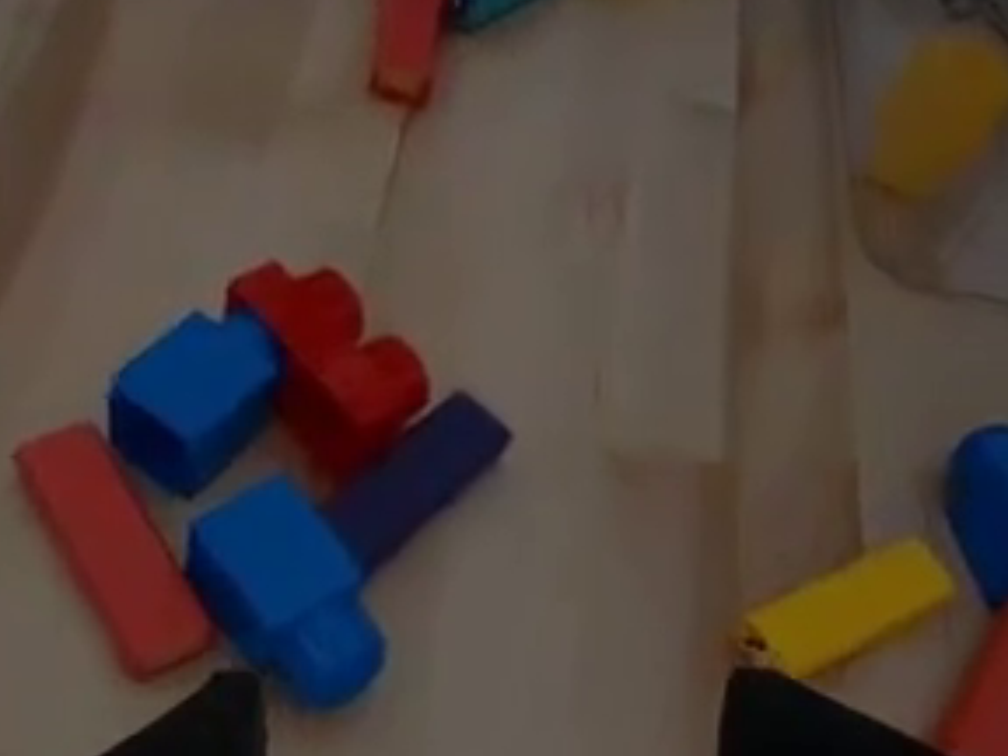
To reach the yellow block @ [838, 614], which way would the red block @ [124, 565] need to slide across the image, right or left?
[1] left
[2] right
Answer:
2
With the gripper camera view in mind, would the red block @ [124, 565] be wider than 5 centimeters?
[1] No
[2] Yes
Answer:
1
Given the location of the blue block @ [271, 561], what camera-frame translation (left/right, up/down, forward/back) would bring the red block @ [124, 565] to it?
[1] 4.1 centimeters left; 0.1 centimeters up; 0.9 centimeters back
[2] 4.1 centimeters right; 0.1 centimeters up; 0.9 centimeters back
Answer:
2
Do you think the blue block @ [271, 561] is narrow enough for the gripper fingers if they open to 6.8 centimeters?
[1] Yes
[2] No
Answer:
1
